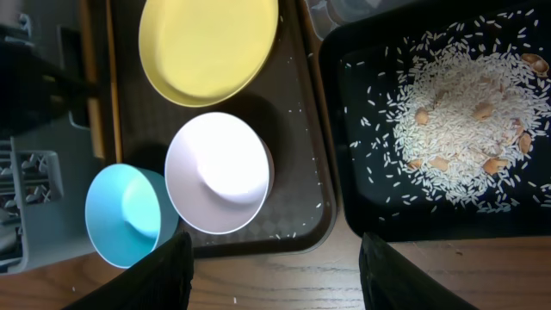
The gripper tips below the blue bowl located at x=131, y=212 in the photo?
yes
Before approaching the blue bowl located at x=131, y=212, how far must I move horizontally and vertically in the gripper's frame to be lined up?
left: 0.189 m, down: 0.152 m
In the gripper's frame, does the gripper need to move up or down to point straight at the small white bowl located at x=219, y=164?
down
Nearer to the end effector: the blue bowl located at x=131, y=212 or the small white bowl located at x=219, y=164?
the small white bowl
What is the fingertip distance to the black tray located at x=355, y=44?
0.229 m
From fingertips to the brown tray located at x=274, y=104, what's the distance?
0.223 m
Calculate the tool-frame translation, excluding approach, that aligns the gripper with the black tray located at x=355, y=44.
right: 0.076 m, up: 0.056 m
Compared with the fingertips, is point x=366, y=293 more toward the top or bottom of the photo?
bottom
